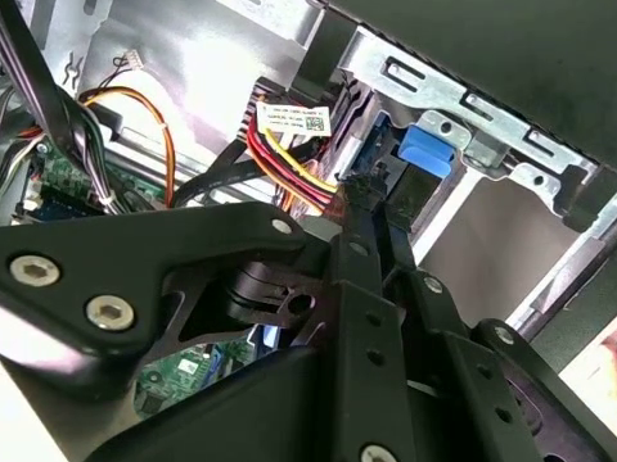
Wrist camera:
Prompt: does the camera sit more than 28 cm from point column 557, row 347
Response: no

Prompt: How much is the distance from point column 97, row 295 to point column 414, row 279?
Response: about 7.4 cm

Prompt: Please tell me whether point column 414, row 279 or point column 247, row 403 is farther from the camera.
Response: point column 414, row 279

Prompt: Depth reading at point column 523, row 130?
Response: about 14.4 cm

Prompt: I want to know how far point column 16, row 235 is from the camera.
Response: about 7.6 cm

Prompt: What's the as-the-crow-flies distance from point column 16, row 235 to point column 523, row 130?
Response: about 12.8 cm

